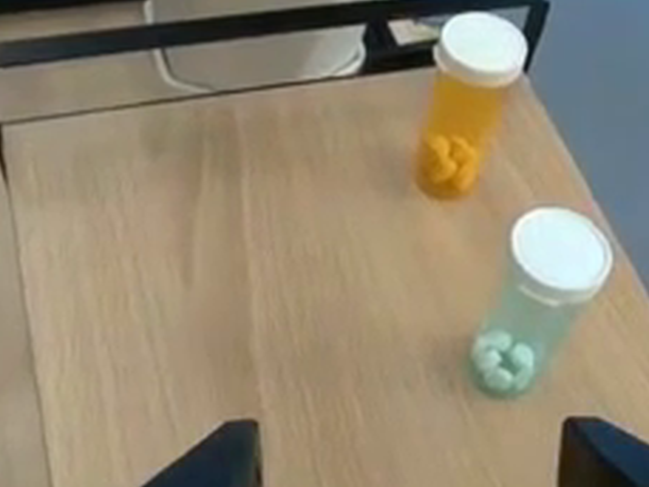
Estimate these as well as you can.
Would pixel (338, 142) be farther from the viewpoint than the orange bottle located at (469, 109)?
A: No B: Yes
=> B
Does pixel (486, 63) lie beyond 390 millimeters of the camera?
A: Yes B: No
=> B
What is the distance between the camera and pixel (573, 278)?
A: 225 millimeters B: 347 millimeters
=> A
